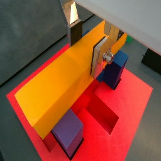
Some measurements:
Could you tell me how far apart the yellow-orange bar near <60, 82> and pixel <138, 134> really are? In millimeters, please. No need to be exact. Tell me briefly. That's roughly 214 millimeters.
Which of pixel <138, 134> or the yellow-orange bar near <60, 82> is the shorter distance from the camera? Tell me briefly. The yellow-orange bar near <60, 82> is nearer the lens.
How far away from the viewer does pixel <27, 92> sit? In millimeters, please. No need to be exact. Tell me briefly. The depth is 105 millimeters.
